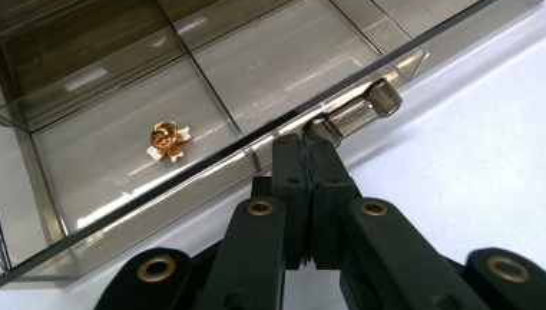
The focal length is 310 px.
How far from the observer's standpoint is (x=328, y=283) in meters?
0.100

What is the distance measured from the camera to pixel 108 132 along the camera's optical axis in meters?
0.131

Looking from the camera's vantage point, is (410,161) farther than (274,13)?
No

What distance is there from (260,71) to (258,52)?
11 mm

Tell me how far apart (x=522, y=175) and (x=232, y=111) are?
11.1 cm

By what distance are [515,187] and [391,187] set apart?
4.3 centimetres

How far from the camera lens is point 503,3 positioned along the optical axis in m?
0.117

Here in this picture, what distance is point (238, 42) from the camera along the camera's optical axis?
0.144 meters

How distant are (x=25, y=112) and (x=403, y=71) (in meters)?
0.158

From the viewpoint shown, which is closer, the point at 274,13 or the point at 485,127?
the point at 485,127

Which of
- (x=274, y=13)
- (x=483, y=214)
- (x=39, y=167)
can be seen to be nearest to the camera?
(x=483, y=214)

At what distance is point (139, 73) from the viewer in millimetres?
142

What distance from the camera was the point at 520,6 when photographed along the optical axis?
0.132 m

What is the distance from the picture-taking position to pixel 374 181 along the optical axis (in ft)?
0.370

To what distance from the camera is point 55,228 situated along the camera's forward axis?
114 mm

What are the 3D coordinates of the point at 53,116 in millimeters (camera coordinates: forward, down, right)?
(136, -17, -95)

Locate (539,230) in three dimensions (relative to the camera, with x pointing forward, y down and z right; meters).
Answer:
(0.101, 0.025, 0.089)
